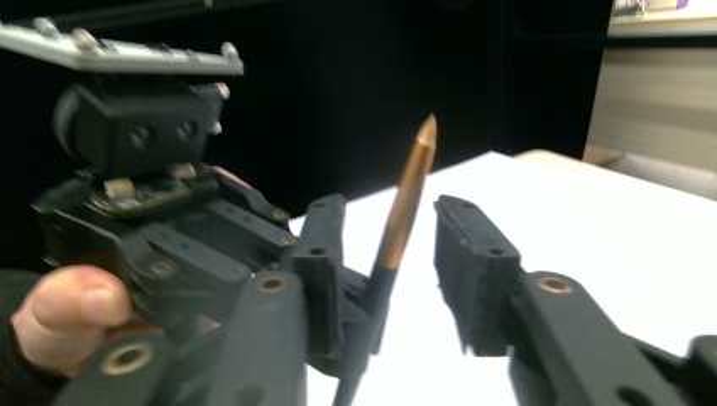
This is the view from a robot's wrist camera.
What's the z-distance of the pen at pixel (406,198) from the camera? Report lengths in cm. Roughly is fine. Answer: 9 cm.
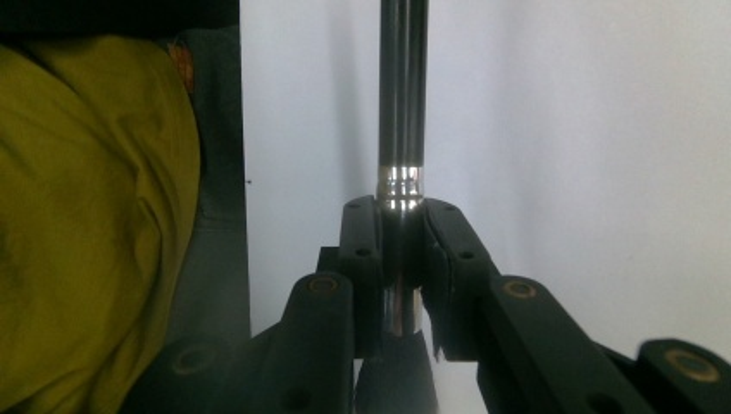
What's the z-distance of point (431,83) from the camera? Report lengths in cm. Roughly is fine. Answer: 18 cm.
